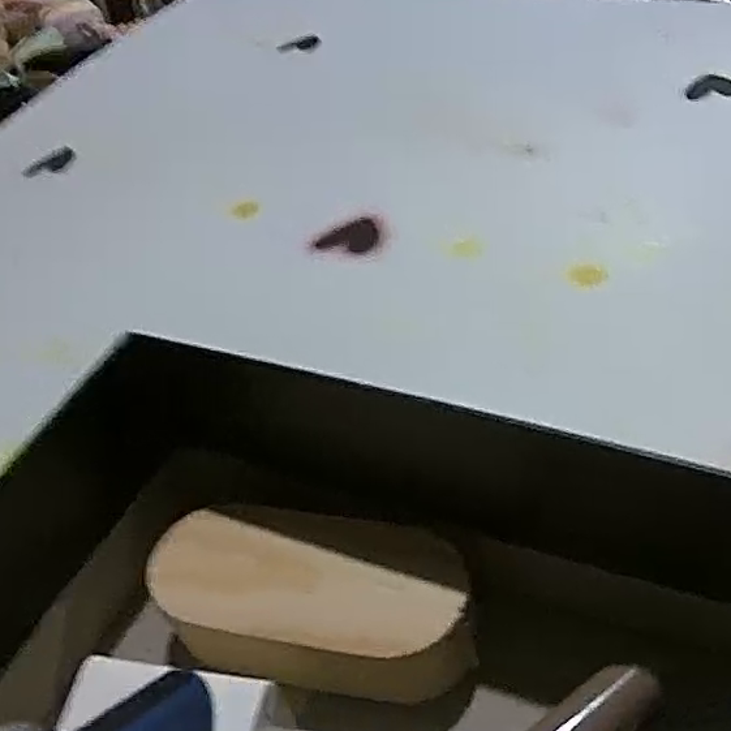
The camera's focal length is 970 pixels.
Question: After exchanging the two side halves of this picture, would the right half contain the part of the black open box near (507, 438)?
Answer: no

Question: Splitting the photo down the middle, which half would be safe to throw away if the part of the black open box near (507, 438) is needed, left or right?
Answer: left

